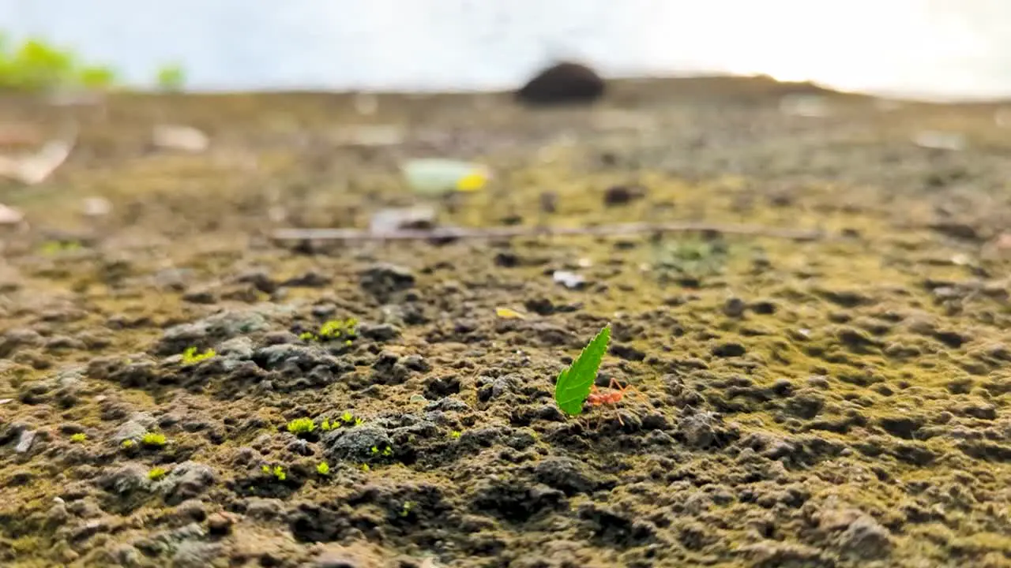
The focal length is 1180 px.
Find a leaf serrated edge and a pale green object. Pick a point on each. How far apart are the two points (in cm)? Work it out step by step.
Leaf serrated edge: pixel (574, 365), depth ≈ 14.9 cm
Pale green object: pixel (444, 176), depth ≈ 27.0 cm
Difference in the image plane ≈ 4.2 cm
Depth difference = 27.0 − 14.9 = 12.1 cm
Distance = √(difference in the image plane² + depth difference²) = √(4.2² + 12.1²) = 12.8 cm
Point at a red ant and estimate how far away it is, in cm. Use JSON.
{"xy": [612, 395], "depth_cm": 15.3}
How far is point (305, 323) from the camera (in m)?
0.18
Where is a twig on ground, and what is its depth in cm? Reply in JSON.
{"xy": [540, 230], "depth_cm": 21.9}
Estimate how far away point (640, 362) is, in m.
0.17
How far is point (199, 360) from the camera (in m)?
0.17
